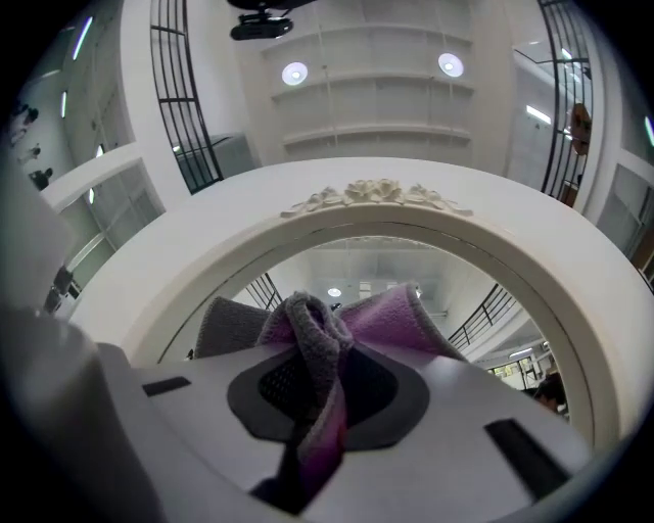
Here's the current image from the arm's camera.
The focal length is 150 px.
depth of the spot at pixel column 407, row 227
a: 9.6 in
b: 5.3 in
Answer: a
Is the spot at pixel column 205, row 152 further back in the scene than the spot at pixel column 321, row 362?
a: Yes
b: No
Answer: a
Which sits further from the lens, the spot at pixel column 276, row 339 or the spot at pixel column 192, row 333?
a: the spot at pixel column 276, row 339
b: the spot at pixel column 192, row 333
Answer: b
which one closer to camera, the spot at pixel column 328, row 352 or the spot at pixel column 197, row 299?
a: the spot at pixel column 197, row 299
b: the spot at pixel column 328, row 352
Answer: b
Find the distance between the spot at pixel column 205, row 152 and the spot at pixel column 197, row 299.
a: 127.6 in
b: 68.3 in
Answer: a
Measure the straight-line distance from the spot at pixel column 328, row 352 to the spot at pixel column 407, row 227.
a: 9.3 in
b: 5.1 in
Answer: a
